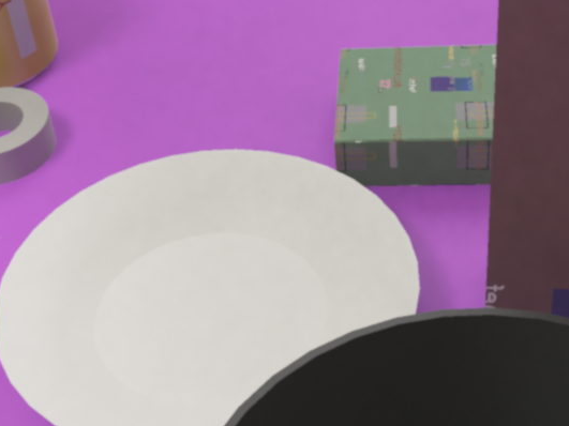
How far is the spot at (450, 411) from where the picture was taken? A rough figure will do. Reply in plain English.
The spot at (450, 411) lies at roughly 39 cm from the camera.
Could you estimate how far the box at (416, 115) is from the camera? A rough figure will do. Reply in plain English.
From where the picture was taken, the box at (416, 115) is about 55 cm away.
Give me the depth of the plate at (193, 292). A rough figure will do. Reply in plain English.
The depth of the plate at (193, 292) is 51 cm.
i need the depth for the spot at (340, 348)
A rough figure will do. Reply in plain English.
The range from the camera to the spot at (340, 348) is 36 cm.
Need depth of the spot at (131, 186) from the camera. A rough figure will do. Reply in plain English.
Judging by eye, the spot at (131, 186) is 54 cm from the camera.
